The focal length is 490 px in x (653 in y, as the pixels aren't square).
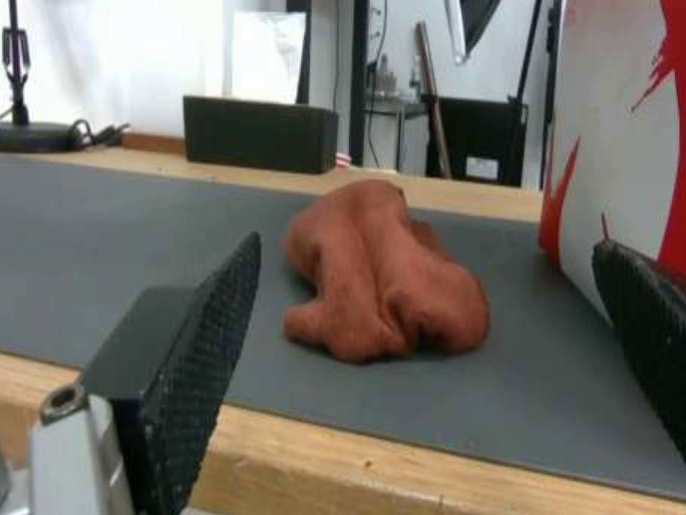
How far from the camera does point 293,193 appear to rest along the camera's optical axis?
627mm

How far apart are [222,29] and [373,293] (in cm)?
72.7

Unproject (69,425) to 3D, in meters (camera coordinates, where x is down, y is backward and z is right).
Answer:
(0.020, -0.081, -0.043)

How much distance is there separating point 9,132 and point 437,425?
0.818m

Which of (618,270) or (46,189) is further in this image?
(46,189)

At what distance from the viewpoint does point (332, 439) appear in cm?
19.5

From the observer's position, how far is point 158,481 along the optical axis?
89mm

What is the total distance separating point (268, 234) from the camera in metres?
0.447

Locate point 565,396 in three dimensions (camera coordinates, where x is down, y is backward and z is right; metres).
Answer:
(0.050, -0.223, 0.106)

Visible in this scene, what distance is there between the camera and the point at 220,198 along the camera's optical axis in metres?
0.579

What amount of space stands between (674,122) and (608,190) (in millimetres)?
62

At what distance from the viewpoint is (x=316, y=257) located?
293 millimetres

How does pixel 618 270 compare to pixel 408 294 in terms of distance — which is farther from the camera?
pixel 408 294

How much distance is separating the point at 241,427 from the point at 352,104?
1.227 meters

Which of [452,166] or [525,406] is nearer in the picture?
[525,406]

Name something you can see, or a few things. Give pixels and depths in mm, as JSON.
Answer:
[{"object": "towel", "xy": [381, 284], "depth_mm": 257}]

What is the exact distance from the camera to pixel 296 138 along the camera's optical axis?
76.6cm

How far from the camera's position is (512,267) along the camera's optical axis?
0.392 m
